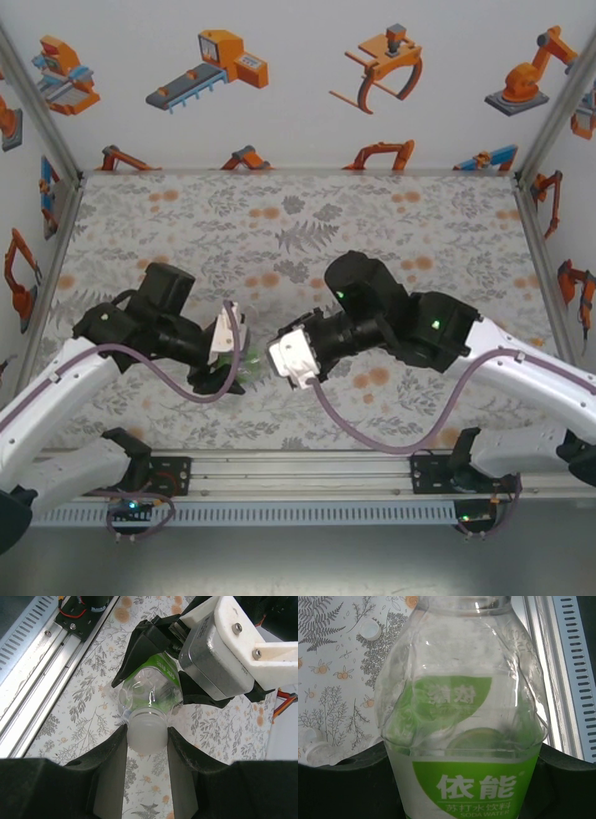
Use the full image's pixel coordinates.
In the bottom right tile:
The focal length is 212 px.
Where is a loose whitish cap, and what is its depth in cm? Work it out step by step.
Position in the image: (372, 629)
Edges: (363, 623), (378, 638)
Span in the image = sqrt((378 - 363)^2 + (638 - 623)^2) = 21 px
Actual span ≈ 3.4 cm
Depth = focal length * actual span / span in the image = 212 * 3.4 / 21 = 34.3 cm
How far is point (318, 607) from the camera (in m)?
0.344
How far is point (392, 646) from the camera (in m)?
0.341
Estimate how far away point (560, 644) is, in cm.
33.9
